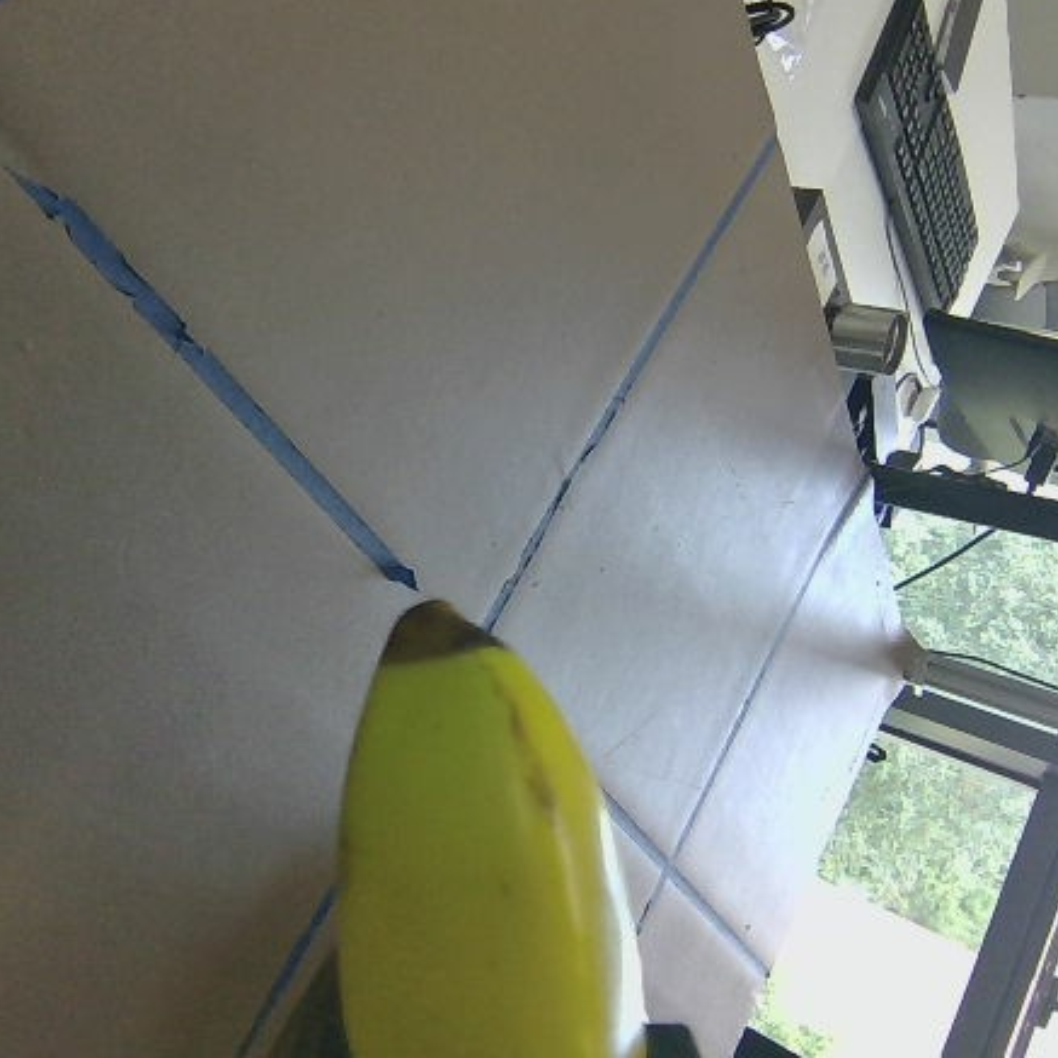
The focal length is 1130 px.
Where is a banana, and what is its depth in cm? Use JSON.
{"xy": [487, 943], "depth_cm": 12.0}
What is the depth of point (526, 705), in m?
0.14
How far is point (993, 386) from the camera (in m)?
1.01
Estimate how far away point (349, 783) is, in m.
0.14
